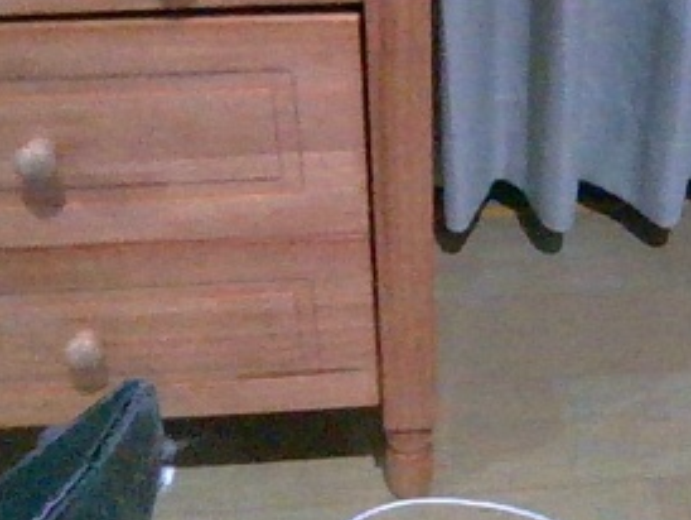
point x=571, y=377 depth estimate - 93.3 cm
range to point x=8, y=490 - 8.8 cm
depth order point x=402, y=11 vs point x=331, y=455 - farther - point x=331, y=455
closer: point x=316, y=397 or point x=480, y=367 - point x=316, y=397
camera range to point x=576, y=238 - 108.5 cm
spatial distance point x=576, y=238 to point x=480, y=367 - 22.3 cm
